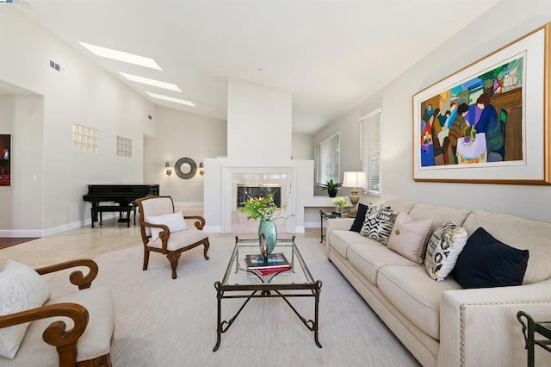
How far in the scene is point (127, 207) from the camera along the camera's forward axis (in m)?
5.73

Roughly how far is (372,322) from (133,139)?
811 cm

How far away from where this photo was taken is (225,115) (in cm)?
861

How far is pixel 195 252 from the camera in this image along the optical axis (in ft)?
12.8

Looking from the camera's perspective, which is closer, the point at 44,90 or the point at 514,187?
the point at 514,187

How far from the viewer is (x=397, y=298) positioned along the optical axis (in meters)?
1.68

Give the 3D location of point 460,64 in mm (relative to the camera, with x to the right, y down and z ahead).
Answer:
(1865, -1204, 2518)

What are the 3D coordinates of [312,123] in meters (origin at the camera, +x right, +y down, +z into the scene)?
(1.17, -1.86, 7.76)

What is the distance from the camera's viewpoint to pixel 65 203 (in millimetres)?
5277

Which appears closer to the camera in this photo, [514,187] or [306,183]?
[514,187]

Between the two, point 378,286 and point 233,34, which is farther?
point 233,34

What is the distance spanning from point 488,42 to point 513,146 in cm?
98

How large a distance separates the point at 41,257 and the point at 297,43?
4.72 metres

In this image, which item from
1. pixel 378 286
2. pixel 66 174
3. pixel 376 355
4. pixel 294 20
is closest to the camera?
pixel 376 355

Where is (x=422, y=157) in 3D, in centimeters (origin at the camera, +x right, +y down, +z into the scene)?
(181, -32, 308)

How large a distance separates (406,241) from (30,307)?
260 centimetres

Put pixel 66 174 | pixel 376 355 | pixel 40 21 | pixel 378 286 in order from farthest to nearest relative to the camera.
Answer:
1. pixel 66 174
2. pixel 40 21
3. pixel 378 286
4. pixel 376 355

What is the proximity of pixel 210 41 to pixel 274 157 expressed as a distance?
2491 millimetres

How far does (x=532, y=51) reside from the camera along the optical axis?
5.99 feet

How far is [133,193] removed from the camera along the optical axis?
5.79 metres

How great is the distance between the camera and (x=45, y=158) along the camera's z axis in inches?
187

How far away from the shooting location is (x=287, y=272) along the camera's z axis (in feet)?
6.71

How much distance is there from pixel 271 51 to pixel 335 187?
318 cm
